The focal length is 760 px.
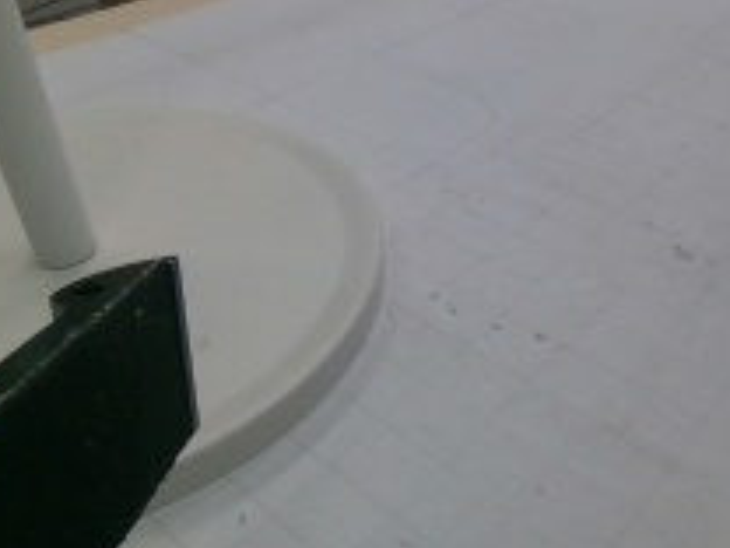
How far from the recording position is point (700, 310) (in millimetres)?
247

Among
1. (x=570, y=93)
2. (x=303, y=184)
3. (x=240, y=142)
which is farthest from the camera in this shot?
(x=570, y=93)

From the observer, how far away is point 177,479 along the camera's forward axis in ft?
0.649

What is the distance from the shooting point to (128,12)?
47.7 centimetres

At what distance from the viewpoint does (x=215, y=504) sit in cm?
20.0

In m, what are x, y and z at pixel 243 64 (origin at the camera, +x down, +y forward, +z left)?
(-0.111, 0.412, 0.062)

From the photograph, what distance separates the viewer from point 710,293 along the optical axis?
253 mm

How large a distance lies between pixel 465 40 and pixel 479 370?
0.265 meters

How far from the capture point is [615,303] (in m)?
0.251

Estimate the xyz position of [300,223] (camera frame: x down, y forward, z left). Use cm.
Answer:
(-1.8, 27.8, 2.2)

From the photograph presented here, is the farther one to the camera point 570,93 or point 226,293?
point 570,93

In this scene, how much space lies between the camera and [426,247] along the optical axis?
28.0 centimetres

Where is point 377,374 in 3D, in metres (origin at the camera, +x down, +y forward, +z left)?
(0.030, 0.232, -0.005)

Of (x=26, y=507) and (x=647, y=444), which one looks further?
(x=647, y=444)

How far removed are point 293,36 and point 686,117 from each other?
22.4 cm

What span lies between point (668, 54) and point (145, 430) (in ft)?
1.346

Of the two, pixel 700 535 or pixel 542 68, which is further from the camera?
pixel 542 68

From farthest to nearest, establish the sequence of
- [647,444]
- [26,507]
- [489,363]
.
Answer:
1. [489,363]
2. [647,444]
3. [26,507]

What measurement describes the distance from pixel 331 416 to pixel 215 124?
165 millimetres

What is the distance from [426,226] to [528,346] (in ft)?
0.238

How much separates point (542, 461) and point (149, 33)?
0.353 m

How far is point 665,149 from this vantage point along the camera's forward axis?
331 millimetres

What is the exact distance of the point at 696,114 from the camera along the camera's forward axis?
14.06 inches
